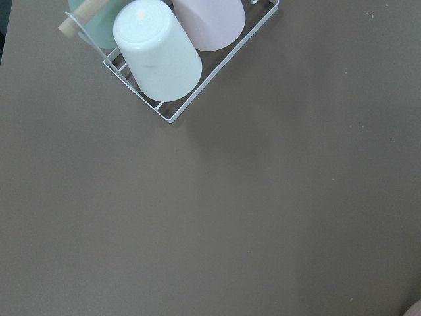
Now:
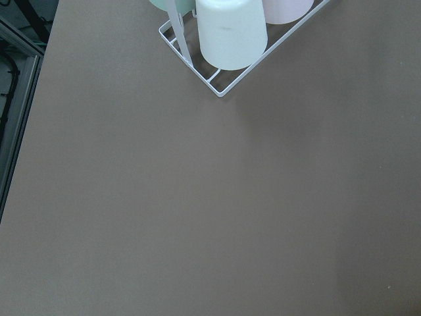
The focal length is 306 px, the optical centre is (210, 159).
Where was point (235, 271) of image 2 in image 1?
[198, 297]
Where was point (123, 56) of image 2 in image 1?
[72, 90]
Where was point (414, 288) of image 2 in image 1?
[376, 297]
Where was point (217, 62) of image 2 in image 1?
[153, 96]
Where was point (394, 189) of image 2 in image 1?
[348, 200]
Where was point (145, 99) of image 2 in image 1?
[96, 131]
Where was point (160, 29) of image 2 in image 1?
[105, 61]
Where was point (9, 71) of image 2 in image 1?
out of view
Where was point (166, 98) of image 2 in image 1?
[117, 129]
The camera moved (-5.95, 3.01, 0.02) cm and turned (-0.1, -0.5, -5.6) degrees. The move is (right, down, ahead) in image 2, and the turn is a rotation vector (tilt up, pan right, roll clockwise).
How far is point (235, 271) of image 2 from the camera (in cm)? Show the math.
In image 1: (198, 297)
Lens distortion: small
With the camera's turn undone = (198, 297) rotated by (0.1, 0.5, 5.6) degrees = (187, 295)
Disparity in x = 187 − 235 = -48 px
Pixels from centre = 187 − 210 = -23 px
Depth = (focal length × move right − pixels from centre × move ahead) / disparity = (306 × (-5.95) − (-23) × 0.02) / (-48) = (-1820.7 − (-0.46)) / (-48) = -1820.24 / (-48) = 37.9 cm
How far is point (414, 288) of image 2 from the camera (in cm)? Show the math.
In image 1: (376, 297)
Lens distortion: small
With the camera's turn undone = (376, 297) rotated by (0.1, 0.5, 5.6) degrees = (365, 313)
Disparity in x = 365 − 414 = -49 px
Pixels from centre = 365 − 210 = 155 px
Depth = (focal length × move right − pixels from centre × move ahead) / disparity = (306 × (-5.95) − 155 × 0.02) / (-49) = (-1820.7 − 3.1) / (-49) = -1823.8 / (-49) = 37.2 cm
